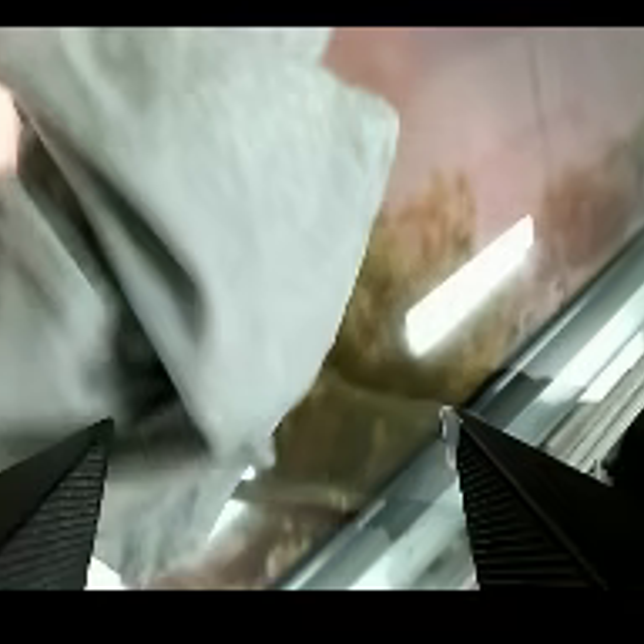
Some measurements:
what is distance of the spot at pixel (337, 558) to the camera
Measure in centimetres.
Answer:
50 cm
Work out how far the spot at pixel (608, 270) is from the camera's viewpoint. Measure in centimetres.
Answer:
70 cm
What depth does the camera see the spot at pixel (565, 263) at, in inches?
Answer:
25 in
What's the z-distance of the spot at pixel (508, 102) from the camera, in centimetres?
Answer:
53 cm
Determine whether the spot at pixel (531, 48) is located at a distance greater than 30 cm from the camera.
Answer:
yes
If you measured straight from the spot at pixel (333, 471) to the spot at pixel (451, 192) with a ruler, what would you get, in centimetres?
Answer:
19 cm
